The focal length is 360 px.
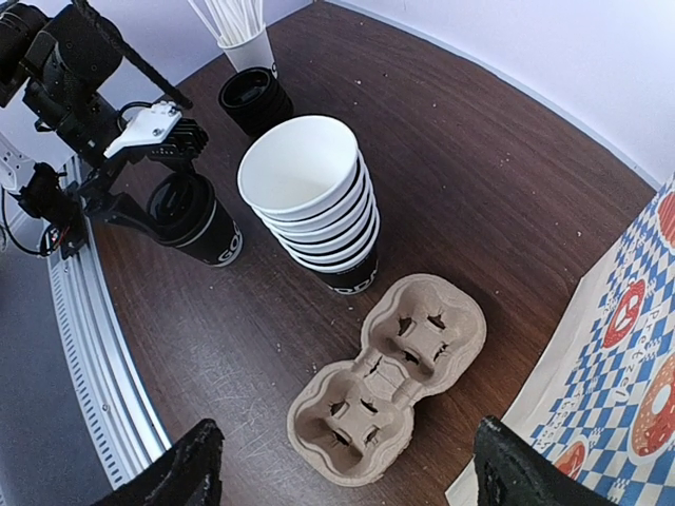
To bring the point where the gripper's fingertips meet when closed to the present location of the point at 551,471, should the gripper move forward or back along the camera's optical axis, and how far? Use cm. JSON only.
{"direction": "back", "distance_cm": 3.4}

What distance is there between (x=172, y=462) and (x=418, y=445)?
308 mm

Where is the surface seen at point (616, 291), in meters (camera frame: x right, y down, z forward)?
(0.205, 0.031, 0.213)

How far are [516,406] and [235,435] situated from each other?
0.968 feet

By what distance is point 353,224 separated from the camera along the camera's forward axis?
262 millimetres

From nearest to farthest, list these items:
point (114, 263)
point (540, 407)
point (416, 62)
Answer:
point (540, 407) → point (114, 263) → point (416, 62)

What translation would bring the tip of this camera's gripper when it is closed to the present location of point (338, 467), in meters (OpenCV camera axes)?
(-0.006, 0.142, 0.192)

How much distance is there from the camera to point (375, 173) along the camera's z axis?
46.5cm

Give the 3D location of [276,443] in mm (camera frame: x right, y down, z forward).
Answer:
(-70, 205, 339)

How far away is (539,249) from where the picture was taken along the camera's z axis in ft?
1.229

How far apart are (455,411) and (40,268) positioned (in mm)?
750

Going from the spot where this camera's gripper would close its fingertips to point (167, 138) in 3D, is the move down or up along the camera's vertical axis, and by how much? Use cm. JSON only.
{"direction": "up", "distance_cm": 14.5}

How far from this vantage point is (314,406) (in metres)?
0.316

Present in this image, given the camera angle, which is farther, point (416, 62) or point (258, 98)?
point (416, 62)

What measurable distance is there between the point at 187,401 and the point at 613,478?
1.369 ft

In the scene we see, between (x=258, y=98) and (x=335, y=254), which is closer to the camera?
(x=335, y=254)

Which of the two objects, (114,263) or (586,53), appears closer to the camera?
(586,53)

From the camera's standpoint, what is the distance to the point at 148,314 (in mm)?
438

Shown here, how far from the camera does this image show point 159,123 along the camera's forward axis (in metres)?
0.262

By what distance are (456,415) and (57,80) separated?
1.525 feet

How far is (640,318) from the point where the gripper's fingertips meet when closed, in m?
0.177

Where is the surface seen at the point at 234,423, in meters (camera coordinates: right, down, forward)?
(-0.120, 0.192, 0.355)

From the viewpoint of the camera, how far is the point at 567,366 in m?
0.232

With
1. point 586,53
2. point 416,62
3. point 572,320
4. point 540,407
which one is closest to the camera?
point 540,407

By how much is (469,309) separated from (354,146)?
189 mm

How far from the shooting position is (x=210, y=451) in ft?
0.274

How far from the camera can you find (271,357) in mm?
382
